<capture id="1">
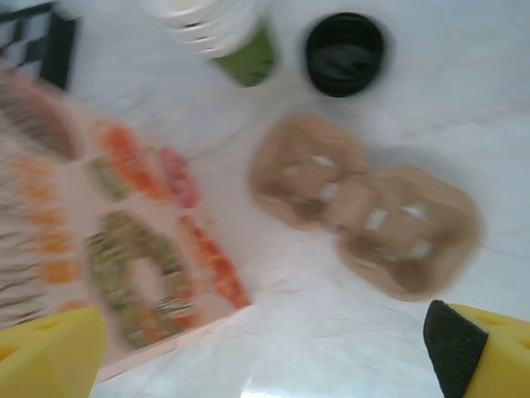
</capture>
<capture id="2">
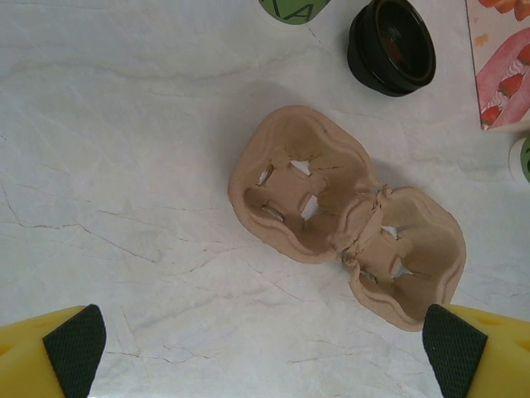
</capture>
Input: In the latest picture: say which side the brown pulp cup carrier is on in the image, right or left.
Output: Right
